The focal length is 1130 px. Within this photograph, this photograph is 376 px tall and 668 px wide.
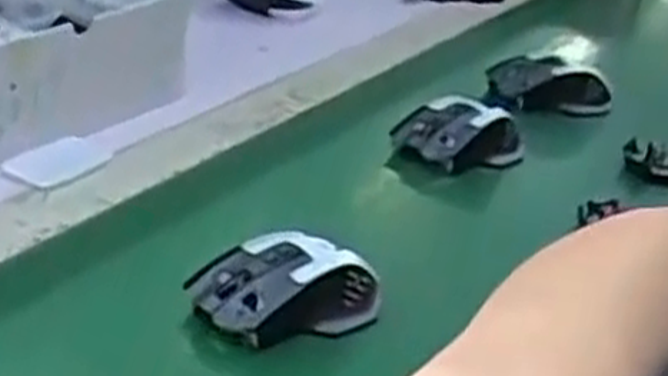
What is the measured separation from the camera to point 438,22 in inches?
43.61

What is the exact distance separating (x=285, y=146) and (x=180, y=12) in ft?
0.469

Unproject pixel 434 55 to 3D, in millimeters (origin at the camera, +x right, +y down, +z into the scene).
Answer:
(88, -116, 991)

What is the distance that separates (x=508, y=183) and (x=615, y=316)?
540mm

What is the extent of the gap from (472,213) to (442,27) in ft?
1.041

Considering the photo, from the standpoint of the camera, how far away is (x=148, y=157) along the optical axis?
31.21 inches

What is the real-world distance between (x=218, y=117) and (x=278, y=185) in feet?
0.292

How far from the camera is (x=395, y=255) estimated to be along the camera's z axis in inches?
32.90

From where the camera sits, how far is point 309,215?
0.800 metres

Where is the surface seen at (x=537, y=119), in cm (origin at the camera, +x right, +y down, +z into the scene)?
(16.6, -5.6, 92.4)

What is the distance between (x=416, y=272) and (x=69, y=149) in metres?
0.273

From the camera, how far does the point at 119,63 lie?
0.841 meters

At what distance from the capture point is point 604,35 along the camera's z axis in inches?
49.13

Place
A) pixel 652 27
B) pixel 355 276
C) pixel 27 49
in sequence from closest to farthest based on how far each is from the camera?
pixel 355 276 < pixel 27 49 < pixel 652 27

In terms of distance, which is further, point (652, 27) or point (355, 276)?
point (652, 27)

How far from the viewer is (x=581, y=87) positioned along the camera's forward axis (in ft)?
3.114

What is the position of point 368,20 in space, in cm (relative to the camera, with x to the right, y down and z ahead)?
(3.4, -16.4, 110.7)

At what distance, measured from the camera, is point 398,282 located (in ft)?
2.818

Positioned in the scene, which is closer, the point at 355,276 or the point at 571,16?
the point at 355,276

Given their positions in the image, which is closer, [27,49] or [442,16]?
[27,49]

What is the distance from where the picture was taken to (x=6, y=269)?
63.4 cm

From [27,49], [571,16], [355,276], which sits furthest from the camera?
[571,16]

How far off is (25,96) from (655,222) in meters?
0.508
